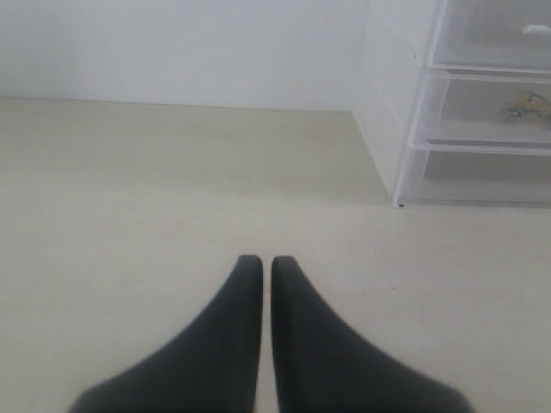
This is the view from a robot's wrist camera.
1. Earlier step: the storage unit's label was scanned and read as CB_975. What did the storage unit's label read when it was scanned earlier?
CB_975
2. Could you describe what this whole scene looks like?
A mostly bare, pale surface stretches out toward a plain whitish wall. At the upper right stands a white unit with stacked levels, with something brownish partly visible on one of them. Two dark gripper fingers reach in from the bottom of the view.
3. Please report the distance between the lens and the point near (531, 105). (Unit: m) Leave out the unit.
0.428
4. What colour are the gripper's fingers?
The gripper's fingers are dark, close to black.
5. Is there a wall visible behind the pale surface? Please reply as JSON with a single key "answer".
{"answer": "yes"}
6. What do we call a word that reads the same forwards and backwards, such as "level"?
A word that reads the same in both directions is called a palindrome.
